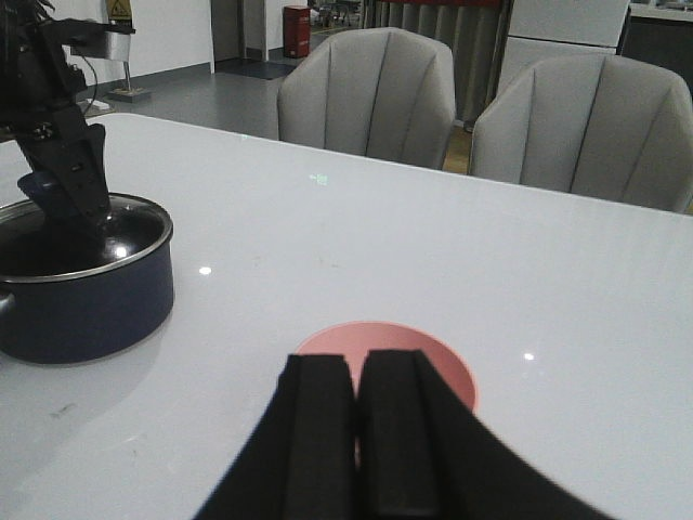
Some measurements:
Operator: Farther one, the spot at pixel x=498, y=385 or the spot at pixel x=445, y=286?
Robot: the spot at pixel x=445, y=286
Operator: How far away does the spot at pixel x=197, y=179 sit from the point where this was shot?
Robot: roughly 33.1 inches
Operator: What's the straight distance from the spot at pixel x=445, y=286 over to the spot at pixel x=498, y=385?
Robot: roughly 6.2 inches
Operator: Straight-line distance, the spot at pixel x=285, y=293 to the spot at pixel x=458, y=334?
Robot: roughly 7.2 inches
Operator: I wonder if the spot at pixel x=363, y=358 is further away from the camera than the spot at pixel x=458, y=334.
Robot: nope
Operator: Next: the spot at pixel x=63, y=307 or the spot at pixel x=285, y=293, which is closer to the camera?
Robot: the spot at pixel x=63, y=307
